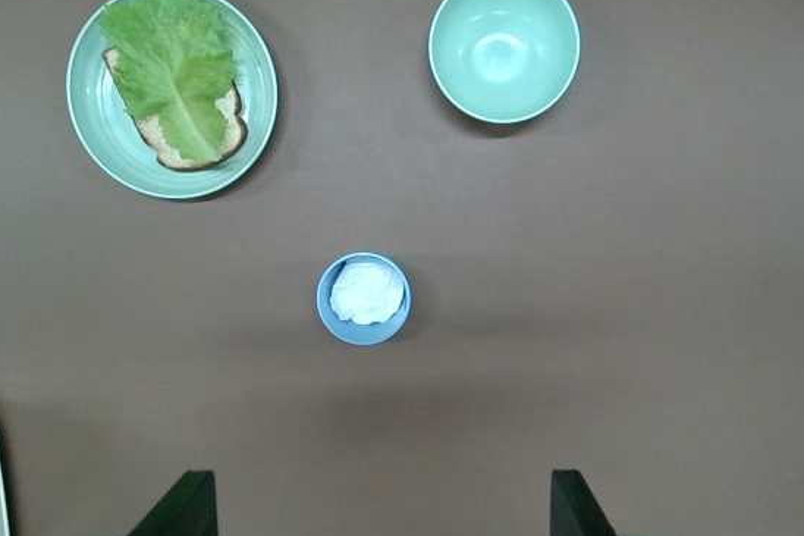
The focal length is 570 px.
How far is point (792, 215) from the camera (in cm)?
57.2
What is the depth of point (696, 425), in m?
0.60
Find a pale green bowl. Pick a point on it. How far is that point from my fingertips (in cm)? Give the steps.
Where the fingertips would meet: pixel (385, 483), depth ~ 16.4 cm
Pale green bowl: pixel (502, 33), depth ~ 53.8 cm
Forward = object depth - fingertip depth = 53.8 - 16.4 = 37.4 cm
Right of the fingertips ~ 8.7 cm
Down from the fingertips ~ -28.5 cm
Distance = sqrt(forward**2 + right**2 + down**2) = sqrt(37.4**2 + 8.7**2 + (-28.5)**2) = 47.8 cm
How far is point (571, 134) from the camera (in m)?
0.56
